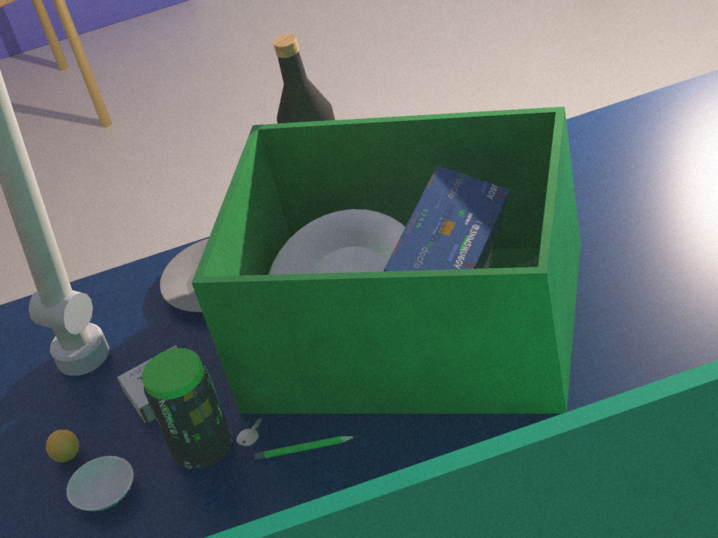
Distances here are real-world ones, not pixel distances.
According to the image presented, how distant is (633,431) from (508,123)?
1.909 feet

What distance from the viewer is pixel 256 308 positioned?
4.983 ft

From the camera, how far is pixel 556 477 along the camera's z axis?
1168 mm

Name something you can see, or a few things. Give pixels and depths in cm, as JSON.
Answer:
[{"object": "bowl", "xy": [100, 483], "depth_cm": 160.3}, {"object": "pen", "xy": [301, 447], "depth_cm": 157.9}]

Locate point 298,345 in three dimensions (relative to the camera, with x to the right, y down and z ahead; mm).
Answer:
(-70, 89, 1549)

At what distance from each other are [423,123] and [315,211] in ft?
0.710

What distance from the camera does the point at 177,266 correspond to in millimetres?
1873

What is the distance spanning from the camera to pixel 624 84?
324.2 centimetres

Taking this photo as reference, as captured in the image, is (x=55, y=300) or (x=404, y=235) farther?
(x=55, y=300)

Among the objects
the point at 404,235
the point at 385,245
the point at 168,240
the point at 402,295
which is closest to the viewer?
the point at 402,295

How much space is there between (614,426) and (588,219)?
0.686m

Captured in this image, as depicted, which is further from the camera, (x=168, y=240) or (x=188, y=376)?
(x=168, y=240)

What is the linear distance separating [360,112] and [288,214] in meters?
1.605

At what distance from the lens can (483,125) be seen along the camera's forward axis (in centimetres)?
165.0

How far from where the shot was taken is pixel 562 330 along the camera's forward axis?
153.4cm

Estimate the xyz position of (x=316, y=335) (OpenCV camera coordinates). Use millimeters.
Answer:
(-48, 77, 1532)

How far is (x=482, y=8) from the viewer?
11.927 ft

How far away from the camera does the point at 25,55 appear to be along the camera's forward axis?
3.943 m
